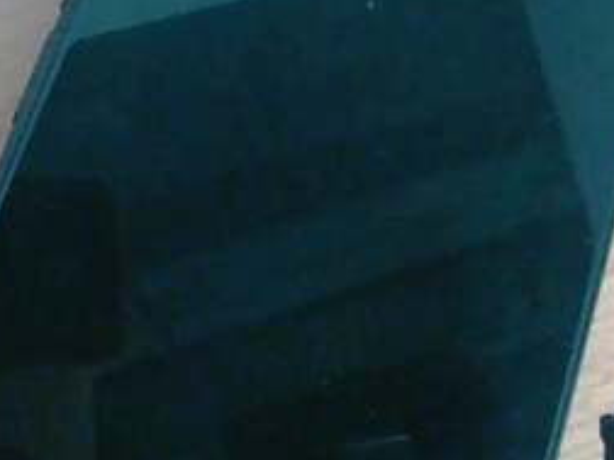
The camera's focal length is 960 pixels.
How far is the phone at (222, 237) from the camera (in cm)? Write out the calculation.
Real size ≈ 7.1 cm
Opposite edges: (8, 150), (572, 381)
Size in pixels = √((572 - 8)² + (381 - 150)²) = 609 px
Depth = focal length × real size / size in pixels = 960 × 7.1 / 609 = 11.2 cm
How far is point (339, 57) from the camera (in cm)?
11.3
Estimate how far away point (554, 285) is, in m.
0.115
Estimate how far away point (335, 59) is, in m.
0.113
